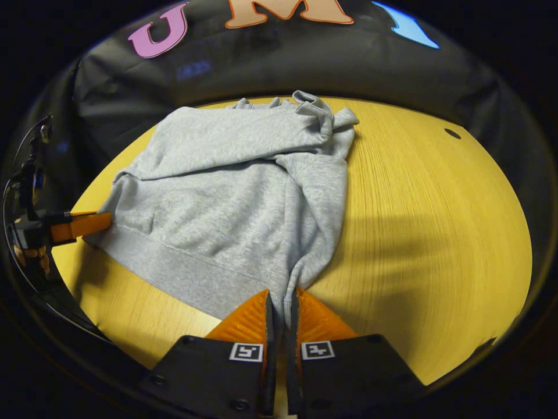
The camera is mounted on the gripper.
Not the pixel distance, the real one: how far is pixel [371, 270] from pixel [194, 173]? 0.265 m
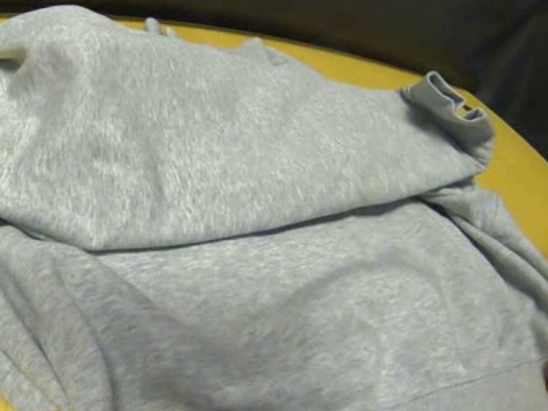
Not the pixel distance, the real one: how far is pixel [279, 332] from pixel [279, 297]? 0.022 m
